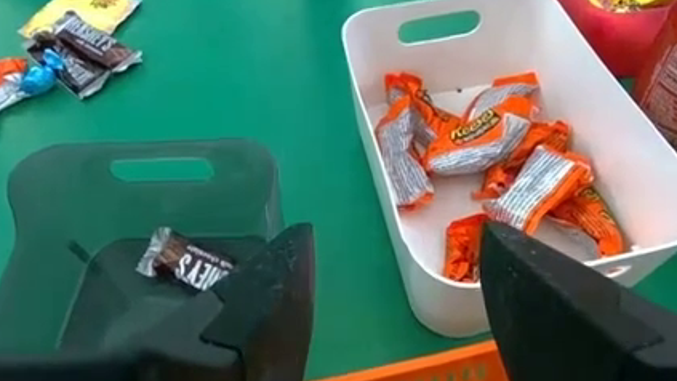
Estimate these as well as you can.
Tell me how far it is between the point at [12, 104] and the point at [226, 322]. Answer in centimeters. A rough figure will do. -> 43
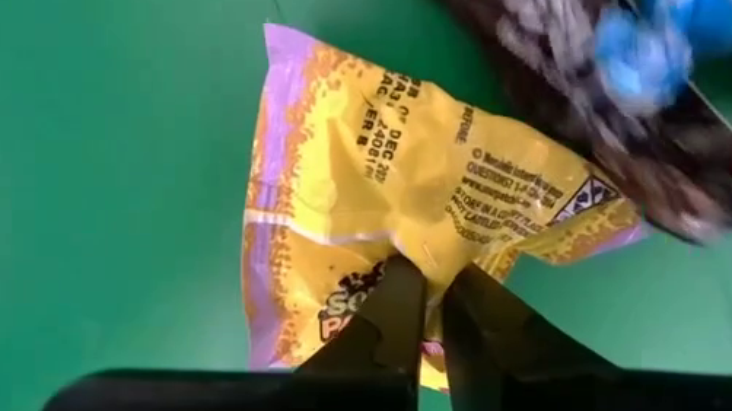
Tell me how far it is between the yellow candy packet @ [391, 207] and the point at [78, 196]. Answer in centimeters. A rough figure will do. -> 7
